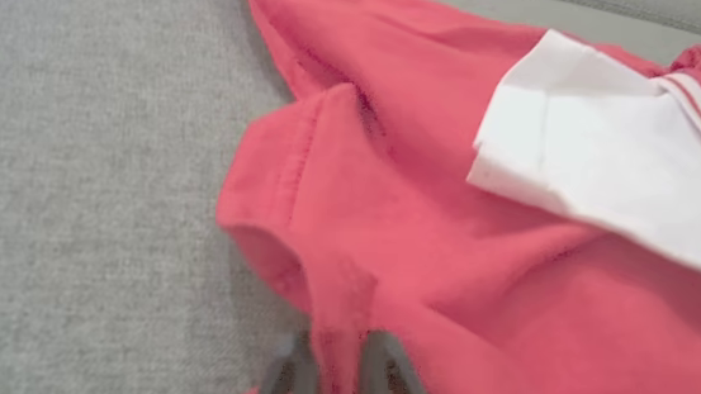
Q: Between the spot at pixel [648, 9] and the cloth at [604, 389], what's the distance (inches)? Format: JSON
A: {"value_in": 23.1}
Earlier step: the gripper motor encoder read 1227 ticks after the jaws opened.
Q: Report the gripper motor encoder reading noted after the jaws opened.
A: The encoder read 1227 ticks.
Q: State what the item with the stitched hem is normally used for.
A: Being worn as clothing
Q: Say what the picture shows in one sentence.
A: The picture shows a close view of rumpled red fabric with a white piece on top, lying on a grey textile surface with gripper tips at the bottom edge.
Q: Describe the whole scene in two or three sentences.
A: A crumpled pinkish-red piece of fabric, which looks like a garment, lies on a grey woven surface. A folded white piece rests on it at the right, next to a bit of white trim with a red stripe. Blurry dark gripper tips appear at the bottom edge, close to the fabric.
